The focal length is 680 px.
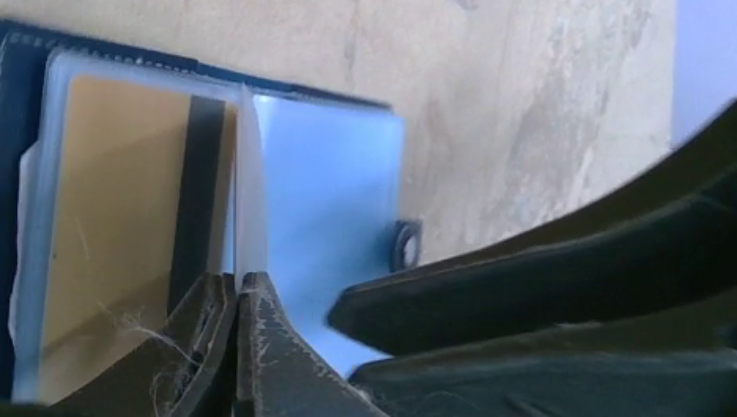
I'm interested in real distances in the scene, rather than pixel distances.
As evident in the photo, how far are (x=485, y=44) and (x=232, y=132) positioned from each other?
164 mm

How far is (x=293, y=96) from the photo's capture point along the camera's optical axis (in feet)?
0.669

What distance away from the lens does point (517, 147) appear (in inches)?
14.16

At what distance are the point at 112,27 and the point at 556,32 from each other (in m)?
0.283

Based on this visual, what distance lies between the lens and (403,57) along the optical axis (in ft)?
0.854

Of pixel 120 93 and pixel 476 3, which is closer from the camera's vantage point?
pixel 120 93

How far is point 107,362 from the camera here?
0.548ft

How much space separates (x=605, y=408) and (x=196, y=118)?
119 mm

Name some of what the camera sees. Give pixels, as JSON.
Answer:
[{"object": "see-through pocket leaf", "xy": [241, 186]}]

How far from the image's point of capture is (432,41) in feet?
0.906

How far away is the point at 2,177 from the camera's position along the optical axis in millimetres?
136

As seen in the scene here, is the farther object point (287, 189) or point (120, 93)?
point (287, 189)

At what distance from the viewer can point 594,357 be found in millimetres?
144

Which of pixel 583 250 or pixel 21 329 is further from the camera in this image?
pixel 583 250

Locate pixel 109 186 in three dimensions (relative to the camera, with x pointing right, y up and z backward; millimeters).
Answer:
(-63, 5, -158)

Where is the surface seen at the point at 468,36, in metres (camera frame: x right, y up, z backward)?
(0.042, 0.075, -0.300)

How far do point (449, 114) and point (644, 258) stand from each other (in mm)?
134

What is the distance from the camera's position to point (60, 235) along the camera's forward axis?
0.149 m
